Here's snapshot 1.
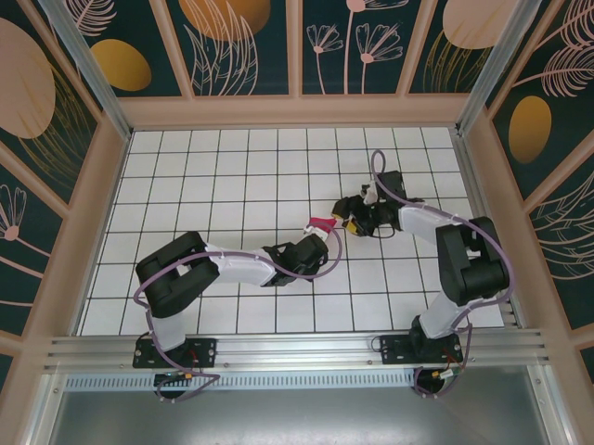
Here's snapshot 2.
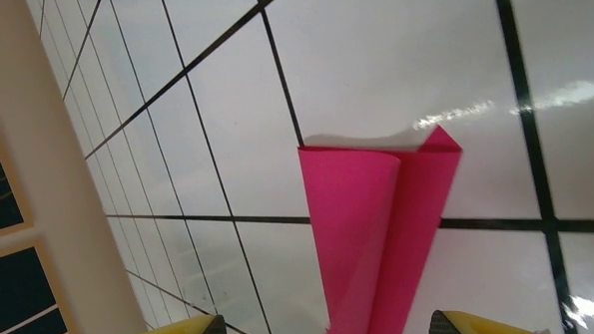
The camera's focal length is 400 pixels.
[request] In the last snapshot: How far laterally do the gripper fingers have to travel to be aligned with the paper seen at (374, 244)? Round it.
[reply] 2 cm to the right
